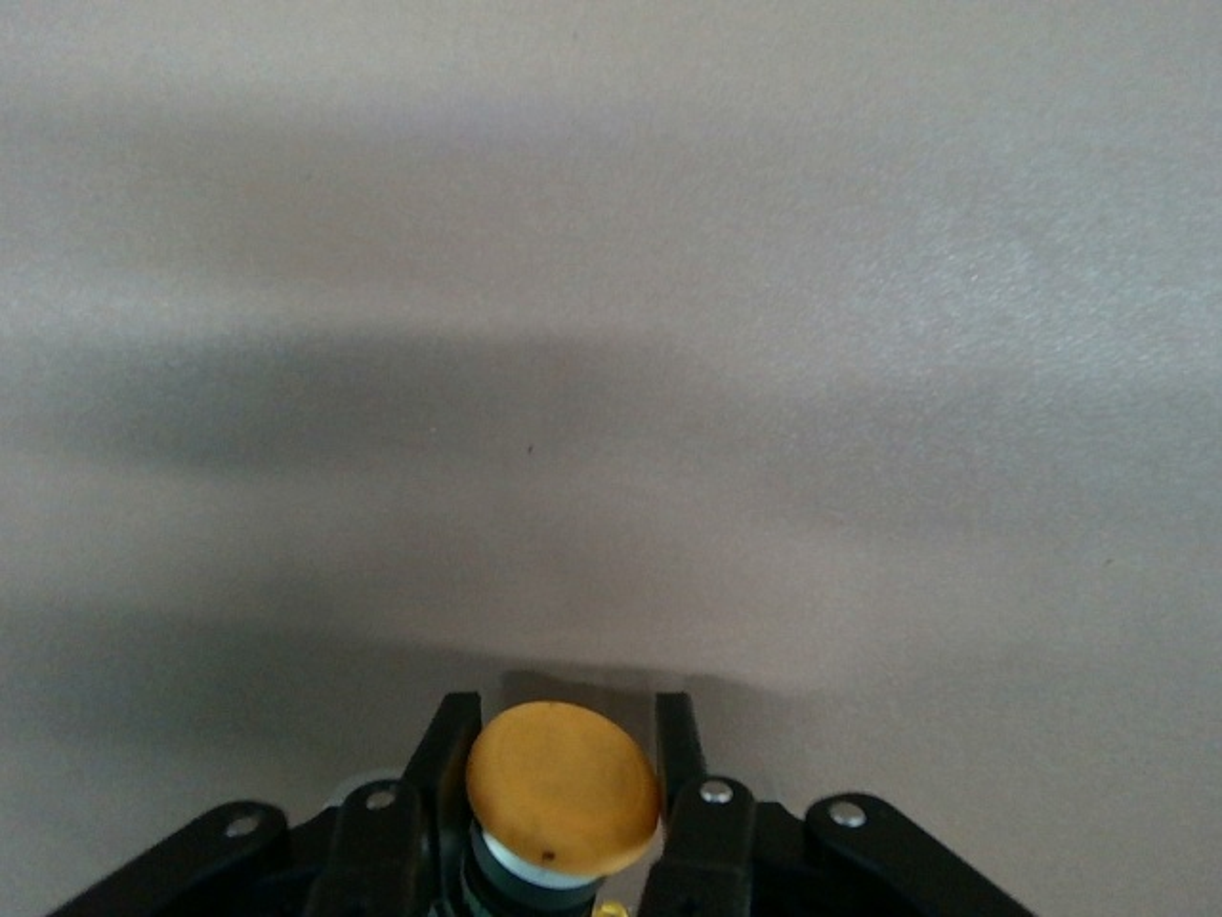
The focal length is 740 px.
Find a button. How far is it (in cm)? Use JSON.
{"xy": [566, 784], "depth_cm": 13.8}
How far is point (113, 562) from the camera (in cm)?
17.7
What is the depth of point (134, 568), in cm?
17.6
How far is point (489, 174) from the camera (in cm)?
15.4
